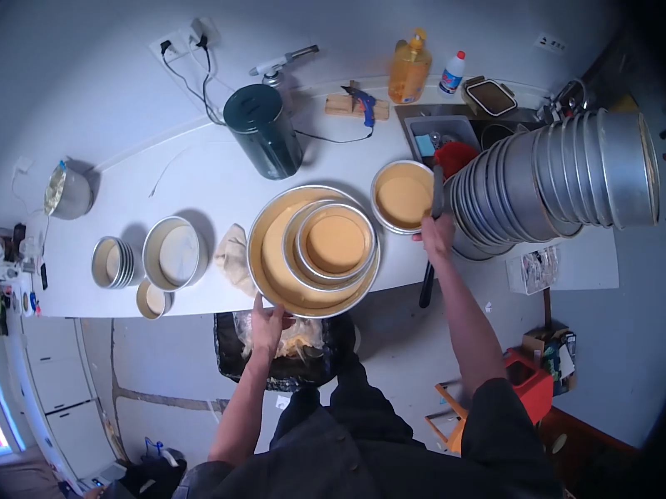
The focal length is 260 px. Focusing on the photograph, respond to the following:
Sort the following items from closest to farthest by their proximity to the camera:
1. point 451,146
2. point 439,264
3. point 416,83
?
1. point 439,264
2. point 416,83
3. point 451,146

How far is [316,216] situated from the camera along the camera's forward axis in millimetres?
586

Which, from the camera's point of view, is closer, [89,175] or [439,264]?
[439,264]

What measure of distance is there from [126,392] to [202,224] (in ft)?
6.147

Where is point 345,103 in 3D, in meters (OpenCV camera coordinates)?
(0.047, -0.448, 0.699)

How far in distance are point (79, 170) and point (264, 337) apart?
0.995m

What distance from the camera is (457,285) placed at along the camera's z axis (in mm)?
410

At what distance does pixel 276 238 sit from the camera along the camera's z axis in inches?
27.00

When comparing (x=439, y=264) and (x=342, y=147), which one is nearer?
(x=439, y=264)

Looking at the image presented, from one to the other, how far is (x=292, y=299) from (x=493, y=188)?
532 mm

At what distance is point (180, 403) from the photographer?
4.410 ft

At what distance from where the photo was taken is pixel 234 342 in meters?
0.980

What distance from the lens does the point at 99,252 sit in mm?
559

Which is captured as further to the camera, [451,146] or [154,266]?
[451,146]

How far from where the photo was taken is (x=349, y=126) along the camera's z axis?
0.710 m

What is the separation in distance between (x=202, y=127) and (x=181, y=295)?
1.892 feet

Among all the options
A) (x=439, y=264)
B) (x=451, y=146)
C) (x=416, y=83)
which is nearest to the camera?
(x=439, y=264)

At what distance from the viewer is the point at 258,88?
1.513ft

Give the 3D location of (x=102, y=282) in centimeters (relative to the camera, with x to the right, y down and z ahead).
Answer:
(-73.9, 11.5, 57.3)

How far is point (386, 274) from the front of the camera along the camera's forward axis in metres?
0.672

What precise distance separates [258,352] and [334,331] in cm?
42.5

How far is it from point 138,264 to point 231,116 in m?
0.554

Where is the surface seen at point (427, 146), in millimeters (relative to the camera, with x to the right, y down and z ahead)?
(317, -333, 754)
